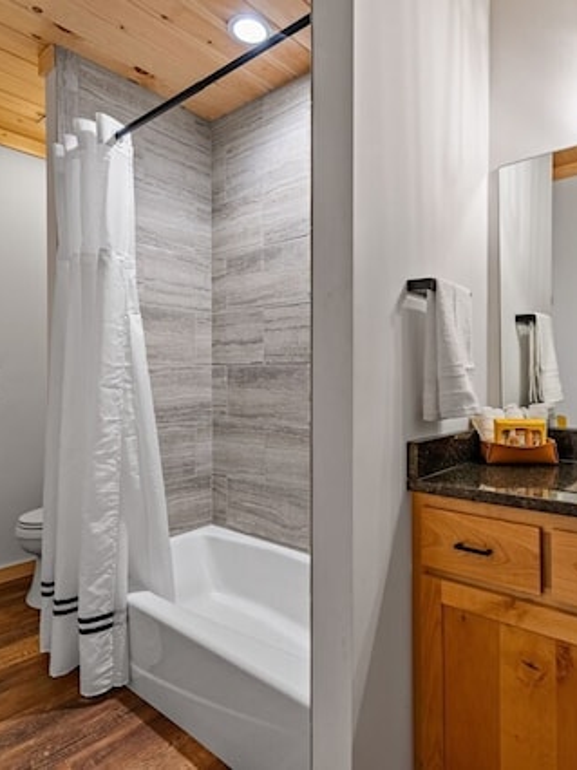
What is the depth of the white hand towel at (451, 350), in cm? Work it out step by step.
Edge pixels: (446, 280), (452, 419)
Real size ≈ 35.9 cm
Size in pixels = √((452 − 446)² + (419 − 280)²) = 139 px
Focal length ≈ 500 px
Distance = focal length × real size ÷ size in pixels = 500 × 35.9 ÷ 139 = 129.1 cm
